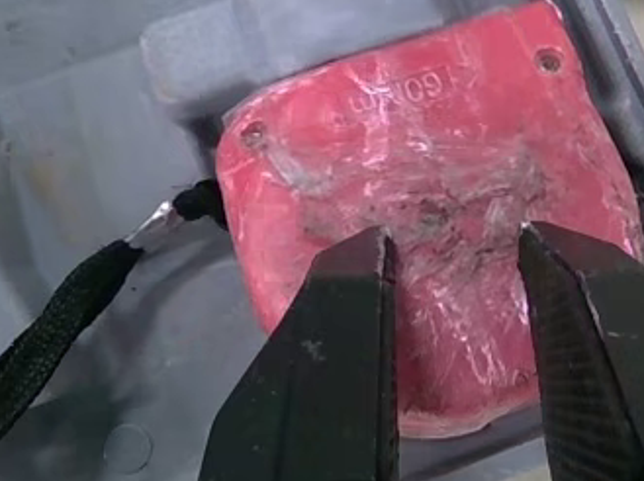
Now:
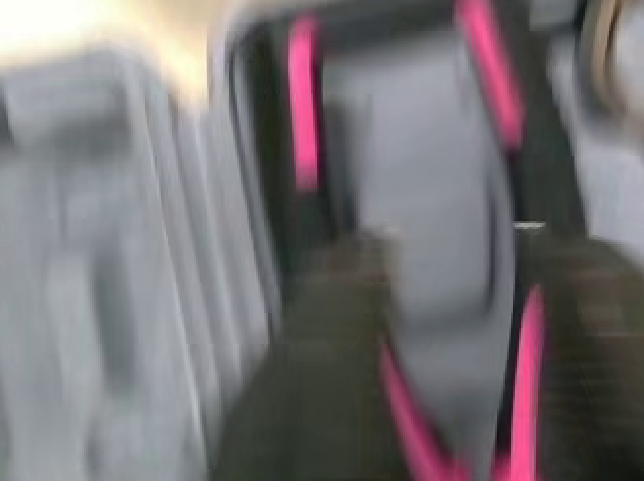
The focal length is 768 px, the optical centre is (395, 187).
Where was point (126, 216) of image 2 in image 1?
out of view
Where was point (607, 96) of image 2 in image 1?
out of view
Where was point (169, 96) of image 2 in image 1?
out of view
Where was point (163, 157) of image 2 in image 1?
out of view
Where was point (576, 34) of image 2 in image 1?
out of view
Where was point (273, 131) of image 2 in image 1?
out of view
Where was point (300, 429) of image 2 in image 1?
on the gripper
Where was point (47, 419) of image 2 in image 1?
out of view
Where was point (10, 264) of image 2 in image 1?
out of view
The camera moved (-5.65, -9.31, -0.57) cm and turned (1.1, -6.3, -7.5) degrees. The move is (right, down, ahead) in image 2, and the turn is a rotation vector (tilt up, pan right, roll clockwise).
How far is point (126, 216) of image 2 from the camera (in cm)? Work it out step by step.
In image 1: out of view, so can't triangulate
Depth ≈ 15.8 cm
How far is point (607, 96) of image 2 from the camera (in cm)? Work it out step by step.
In image 1: out of view, so can't triangulate
Depth ≈ 14.7 cm
